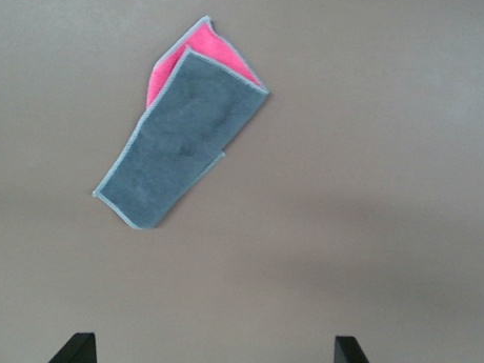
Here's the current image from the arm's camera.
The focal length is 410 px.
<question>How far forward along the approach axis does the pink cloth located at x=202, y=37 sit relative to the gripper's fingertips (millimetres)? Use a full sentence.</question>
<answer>In the gripper's forward direction, the gap from the tips to the pink cloth located at x=202, y=37 measures 348 millimetres.</answer>
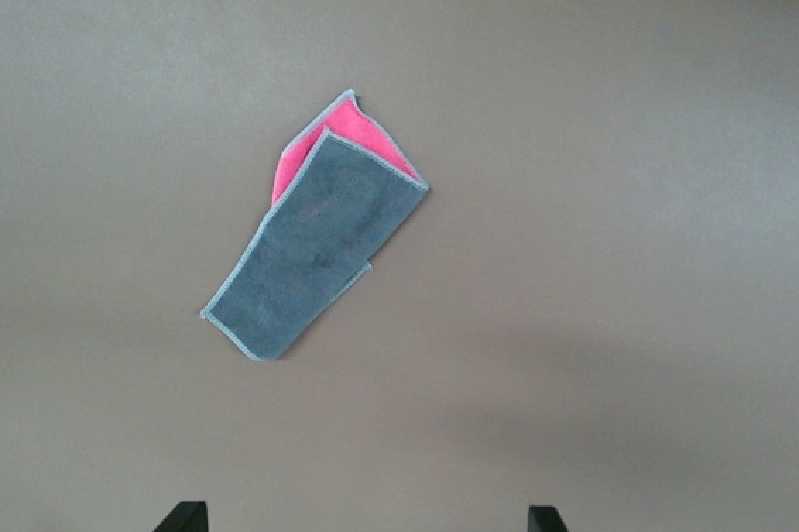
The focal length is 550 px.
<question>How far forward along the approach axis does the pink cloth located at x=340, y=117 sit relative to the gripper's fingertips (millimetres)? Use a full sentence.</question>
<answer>In the gripper's forward direction, the gap from the tips to the pink cloth located at x=340, y=117 measures 374 millimetres.</answer>
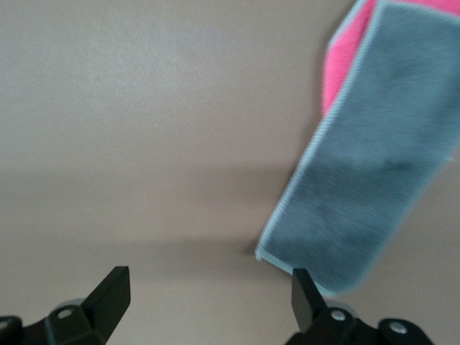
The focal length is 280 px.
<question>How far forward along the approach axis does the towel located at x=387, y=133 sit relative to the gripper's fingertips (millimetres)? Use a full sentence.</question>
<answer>In the gripper's forward direction, the gap from the tips to the towel located at x=387, y=133 measures 61 millimetres.</answer>
